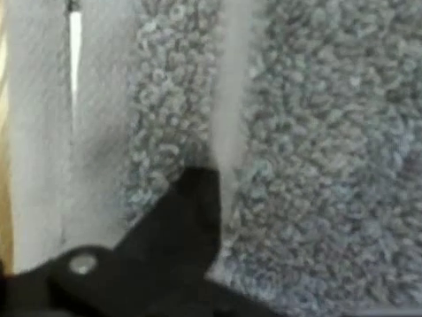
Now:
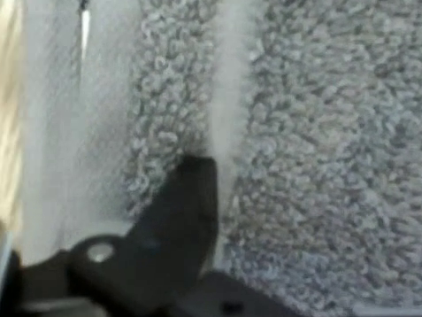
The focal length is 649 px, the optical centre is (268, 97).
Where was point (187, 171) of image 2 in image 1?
moved
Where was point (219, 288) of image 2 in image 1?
on the gripper
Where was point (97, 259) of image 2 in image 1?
on the gripper
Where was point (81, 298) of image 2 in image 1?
on the gripper
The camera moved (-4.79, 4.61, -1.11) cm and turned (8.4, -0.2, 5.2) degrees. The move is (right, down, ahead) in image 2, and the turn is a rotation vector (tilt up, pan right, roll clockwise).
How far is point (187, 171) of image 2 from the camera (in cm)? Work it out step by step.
Same point in image 1: it moved, so can't triangulate
Depth ≈ 14.1 cm
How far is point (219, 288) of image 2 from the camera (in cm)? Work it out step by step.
Same point in image 1: it moves with the camera, so can't triangulate
Depth ≈ 9.4 cm
